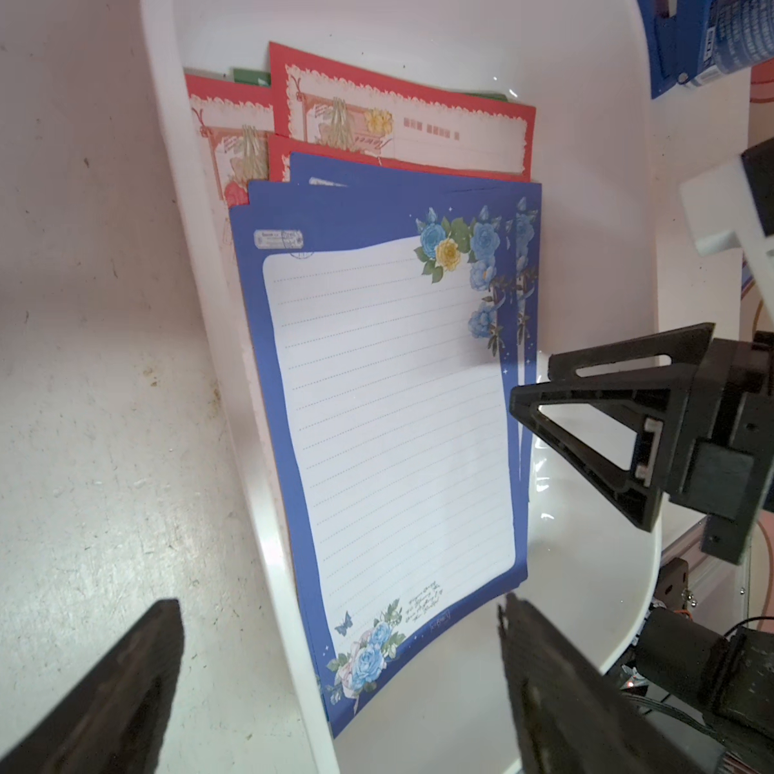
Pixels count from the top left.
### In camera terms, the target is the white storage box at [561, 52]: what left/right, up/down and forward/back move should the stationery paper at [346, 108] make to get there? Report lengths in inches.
Right by 4.7 in / up by 1.8 in / forward by 1.0 in.

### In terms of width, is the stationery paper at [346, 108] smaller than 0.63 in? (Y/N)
N.

